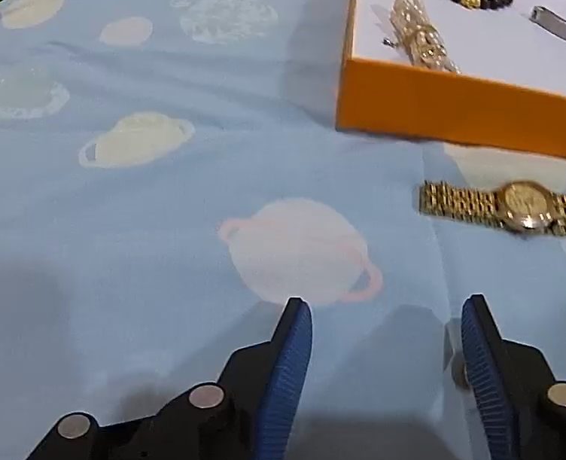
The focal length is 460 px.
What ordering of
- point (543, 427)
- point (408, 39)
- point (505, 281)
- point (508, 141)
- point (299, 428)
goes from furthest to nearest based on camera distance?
point (408, 39) > point (508, 141) > point (505, 281) > point (299, 428) > point (543, 427)

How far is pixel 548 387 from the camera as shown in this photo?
71mm

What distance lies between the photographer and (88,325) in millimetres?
128

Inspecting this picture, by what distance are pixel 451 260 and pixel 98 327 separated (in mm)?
111

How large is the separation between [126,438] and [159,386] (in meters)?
0.038

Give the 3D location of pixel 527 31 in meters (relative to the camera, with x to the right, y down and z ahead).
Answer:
(0.142, -0.118, 0.230)

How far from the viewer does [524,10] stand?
0.247 meters

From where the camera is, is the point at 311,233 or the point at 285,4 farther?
the point at 285,4

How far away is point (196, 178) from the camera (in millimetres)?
160

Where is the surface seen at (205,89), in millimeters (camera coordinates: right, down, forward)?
(-34, -58, 188)

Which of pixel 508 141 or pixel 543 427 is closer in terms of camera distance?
pixel 543 427

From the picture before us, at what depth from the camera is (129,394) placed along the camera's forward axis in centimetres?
11.7

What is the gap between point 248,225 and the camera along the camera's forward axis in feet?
0.488

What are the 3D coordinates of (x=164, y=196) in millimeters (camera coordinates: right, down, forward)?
(-41, -11, 156)

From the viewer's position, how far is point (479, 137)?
163 millimetres

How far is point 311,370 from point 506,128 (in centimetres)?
11.4

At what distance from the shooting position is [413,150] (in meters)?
0.167

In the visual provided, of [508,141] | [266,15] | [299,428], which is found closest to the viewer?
[299,428]

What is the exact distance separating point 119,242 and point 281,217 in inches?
2.13

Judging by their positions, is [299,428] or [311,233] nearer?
[299,428]

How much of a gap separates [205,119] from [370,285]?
0.092m

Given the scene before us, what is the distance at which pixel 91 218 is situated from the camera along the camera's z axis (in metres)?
0.150

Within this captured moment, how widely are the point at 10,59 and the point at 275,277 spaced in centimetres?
19.1
